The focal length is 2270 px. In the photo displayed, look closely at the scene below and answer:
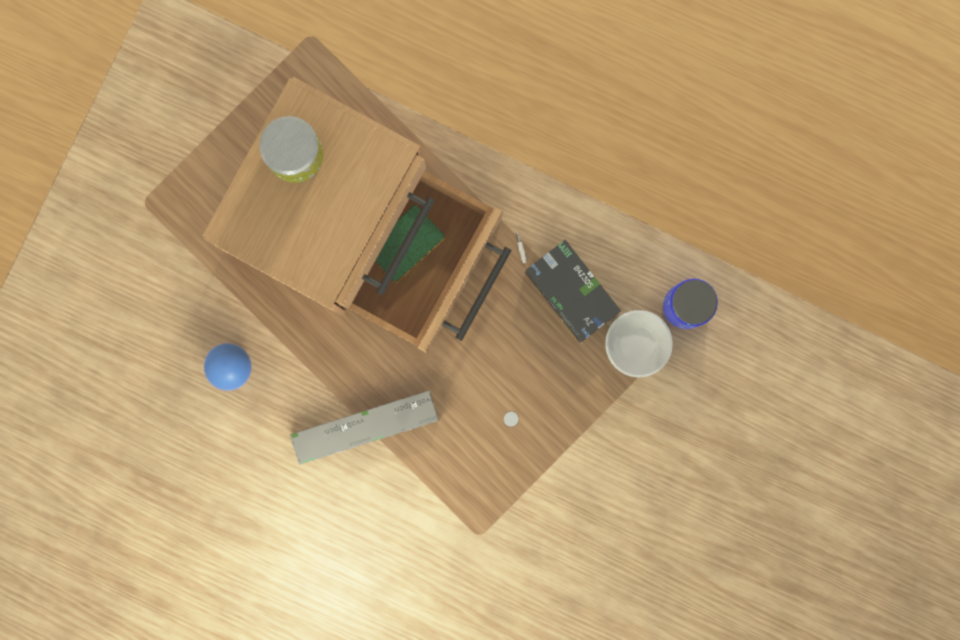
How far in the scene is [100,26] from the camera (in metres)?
3.88

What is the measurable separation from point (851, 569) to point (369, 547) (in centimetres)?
68.1

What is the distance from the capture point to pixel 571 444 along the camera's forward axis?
3203 mm

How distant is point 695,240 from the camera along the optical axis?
3867mm

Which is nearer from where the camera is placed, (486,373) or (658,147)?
(486,373)

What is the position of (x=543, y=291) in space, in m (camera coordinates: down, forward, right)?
(-0.039, 3.139, 0.088)

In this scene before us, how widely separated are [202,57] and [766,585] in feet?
3.59

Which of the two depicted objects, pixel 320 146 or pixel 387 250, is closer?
pixel 320 146

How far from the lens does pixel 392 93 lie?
152.59 inches

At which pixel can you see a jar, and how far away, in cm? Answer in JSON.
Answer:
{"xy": [690, 304], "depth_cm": 306.6}

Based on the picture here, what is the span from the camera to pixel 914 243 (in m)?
3.87

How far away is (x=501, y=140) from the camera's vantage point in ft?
12.71

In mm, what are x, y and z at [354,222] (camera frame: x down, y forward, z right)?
(-127, 2946, -163)

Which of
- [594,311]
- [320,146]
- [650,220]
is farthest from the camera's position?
[650,220]

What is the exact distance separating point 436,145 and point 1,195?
99.7cm

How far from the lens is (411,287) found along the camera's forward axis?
3200 mm

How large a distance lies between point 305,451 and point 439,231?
360mm

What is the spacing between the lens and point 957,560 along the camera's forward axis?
3.20 m
